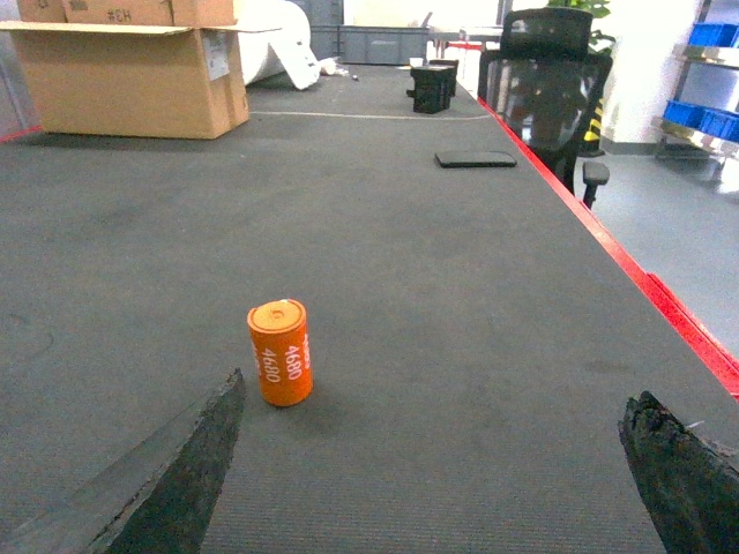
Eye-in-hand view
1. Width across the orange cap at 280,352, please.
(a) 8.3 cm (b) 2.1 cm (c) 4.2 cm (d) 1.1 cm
c
